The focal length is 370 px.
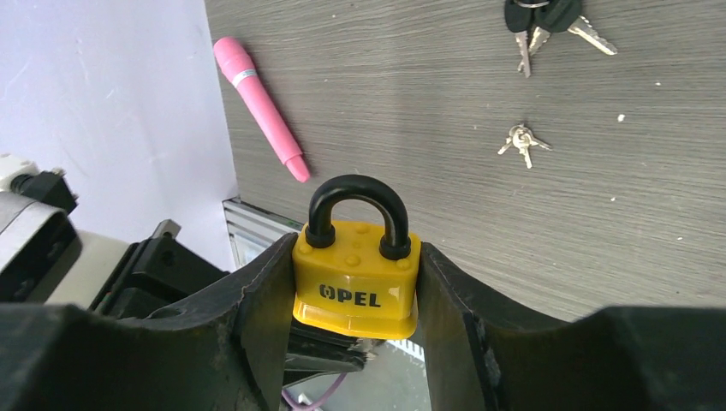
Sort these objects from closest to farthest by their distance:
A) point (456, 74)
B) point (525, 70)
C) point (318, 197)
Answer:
point (318, 197) < point (525, 70) < point (456, 74)

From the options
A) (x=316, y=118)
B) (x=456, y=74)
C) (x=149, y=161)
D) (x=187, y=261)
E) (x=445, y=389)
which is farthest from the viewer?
(x=149, y=161)

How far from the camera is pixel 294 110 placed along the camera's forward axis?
514mm

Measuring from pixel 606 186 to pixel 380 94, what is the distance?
0.772 feet

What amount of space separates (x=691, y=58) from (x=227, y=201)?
2.362ft

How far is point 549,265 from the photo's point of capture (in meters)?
0.338

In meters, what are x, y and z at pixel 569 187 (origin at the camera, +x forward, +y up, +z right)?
(0.305, 0.016, 0.170)

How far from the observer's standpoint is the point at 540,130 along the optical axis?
30.6 cm

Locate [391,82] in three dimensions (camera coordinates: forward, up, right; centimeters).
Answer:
(39.2, 13.1, 2.8)

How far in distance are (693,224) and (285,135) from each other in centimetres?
44.3

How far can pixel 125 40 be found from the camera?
0.577 m

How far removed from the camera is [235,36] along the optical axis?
0.554m

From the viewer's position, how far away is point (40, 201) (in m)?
0.150

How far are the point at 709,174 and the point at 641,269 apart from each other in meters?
0.084

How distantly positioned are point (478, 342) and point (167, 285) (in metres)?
0.163

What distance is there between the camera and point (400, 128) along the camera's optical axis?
403mm

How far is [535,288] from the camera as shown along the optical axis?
13.94 inches

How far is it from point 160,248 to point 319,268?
104 millimetres

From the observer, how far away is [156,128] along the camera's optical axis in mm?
638

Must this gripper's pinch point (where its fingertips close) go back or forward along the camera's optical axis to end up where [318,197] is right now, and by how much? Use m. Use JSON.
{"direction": "back", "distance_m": 0.032}

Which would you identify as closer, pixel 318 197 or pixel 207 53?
pixel 318 197

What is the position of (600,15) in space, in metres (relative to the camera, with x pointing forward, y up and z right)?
(0.256, 0.133, 0.165)

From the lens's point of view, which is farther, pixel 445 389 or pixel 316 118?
pixel 316 118

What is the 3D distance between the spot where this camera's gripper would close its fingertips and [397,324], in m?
0.034

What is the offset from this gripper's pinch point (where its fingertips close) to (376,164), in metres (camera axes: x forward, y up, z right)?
(0.295, 0.067, 0.016)

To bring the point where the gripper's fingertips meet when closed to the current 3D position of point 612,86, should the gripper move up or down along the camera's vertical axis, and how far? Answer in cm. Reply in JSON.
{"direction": "up", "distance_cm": 10.4}

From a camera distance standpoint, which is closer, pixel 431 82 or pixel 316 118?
pixel 431 82
